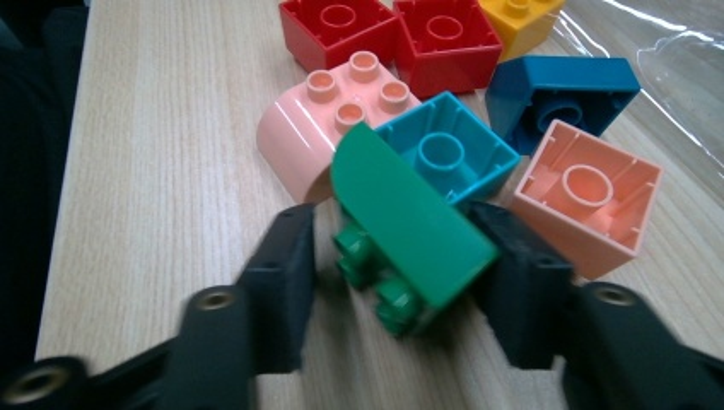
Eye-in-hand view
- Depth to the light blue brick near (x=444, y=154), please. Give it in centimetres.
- 11.0cm
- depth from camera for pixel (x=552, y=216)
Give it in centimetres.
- 9.4cm
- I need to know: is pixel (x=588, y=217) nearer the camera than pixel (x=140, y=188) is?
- Yep
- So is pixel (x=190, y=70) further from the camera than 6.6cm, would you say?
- Yep
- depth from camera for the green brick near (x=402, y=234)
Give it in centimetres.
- 8.3cm
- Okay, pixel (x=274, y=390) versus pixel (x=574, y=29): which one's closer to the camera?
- Pixel (x=274, y=390)
